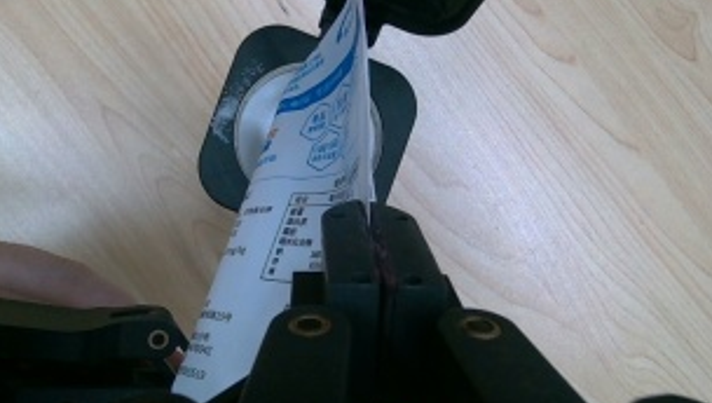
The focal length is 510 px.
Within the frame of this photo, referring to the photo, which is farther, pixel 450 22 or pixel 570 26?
pixel 570 26

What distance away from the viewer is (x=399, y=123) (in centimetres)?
20.1

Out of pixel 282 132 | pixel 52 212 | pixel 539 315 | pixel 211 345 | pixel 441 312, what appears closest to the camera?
pixel 441 312

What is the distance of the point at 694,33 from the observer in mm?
317

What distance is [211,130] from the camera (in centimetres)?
18.9

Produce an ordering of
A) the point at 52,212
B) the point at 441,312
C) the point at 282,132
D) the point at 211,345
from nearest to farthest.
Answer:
the point at 441,312 → the point at 211,345 → the point at 282,132 → the point at 52,212

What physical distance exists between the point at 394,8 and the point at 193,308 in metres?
0.180

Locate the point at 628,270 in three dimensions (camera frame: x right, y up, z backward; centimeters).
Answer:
(16.1, -4.1, -31.0)

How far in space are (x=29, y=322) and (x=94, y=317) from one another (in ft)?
0.044

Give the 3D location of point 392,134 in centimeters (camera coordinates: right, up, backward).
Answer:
(1.4, 2.6, -20.1)

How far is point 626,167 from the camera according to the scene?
1.016 ft

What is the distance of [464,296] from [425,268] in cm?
21.6

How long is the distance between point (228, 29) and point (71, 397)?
8.52 inches

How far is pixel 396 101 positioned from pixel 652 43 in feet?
0.656

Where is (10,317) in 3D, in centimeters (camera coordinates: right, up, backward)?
(-6.8, -2.3, -9.5)

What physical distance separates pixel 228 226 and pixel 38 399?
6.96 inches

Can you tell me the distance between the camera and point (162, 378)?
11.9cm

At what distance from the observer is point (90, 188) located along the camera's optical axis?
0.256m

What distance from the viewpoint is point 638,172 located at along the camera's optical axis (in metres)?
0.311

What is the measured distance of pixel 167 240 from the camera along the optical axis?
263 millimetres

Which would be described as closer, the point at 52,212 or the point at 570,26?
the point at 52,212

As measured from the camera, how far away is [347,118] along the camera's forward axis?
0.473ft

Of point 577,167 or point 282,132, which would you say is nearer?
point 282,132
